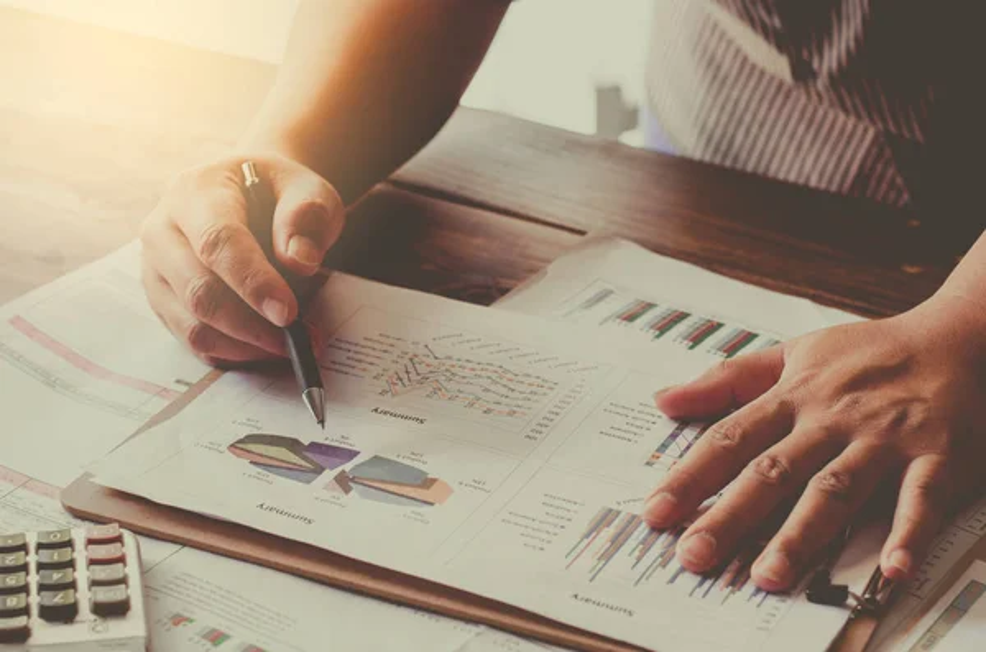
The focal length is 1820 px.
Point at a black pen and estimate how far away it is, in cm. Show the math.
Location: (294, 329)
Opposite edges: (245, 165), (324, 427)
Size in the image = √((324 - 245)² + (427 - 165)²) = 274 px
Physical size ≈ 12.5 cm
Depth = focal length · physical size / size in the image = 1820 · 12.5 / 274 = 83.0 cm
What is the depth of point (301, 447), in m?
0.777
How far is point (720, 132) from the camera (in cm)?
115.5
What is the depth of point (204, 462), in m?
0.767
